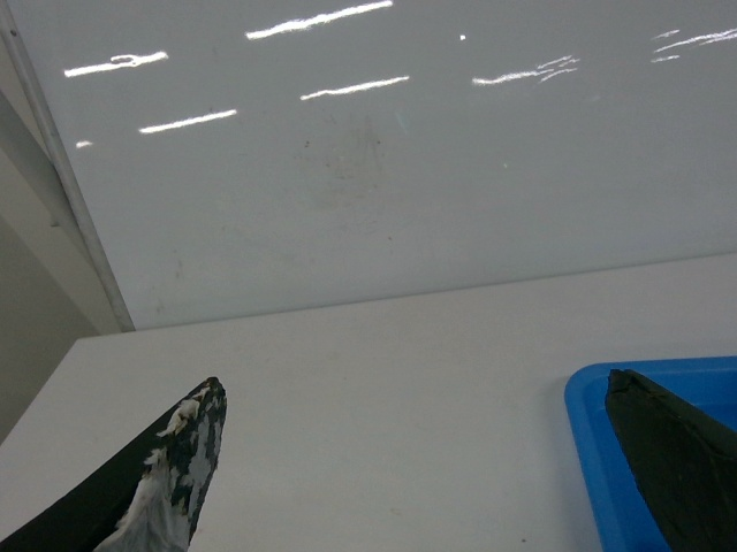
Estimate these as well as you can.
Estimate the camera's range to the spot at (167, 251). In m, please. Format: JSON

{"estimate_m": 0.56}

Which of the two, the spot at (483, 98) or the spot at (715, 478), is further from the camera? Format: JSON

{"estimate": "spot at (483, 98)"}

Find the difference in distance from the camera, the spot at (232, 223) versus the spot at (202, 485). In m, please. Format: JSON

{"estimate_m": 0.45}

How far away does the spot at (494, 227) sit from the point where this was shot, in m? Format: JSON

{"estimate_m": 0.51}

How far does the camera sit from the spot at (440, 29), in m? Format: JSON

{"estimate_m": 0.44}

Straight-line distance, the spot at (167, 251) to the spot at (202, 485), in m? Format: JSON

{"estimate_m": 0.52}

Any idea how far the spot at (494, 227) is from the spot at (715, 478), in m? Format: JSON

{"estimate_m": 0.46}

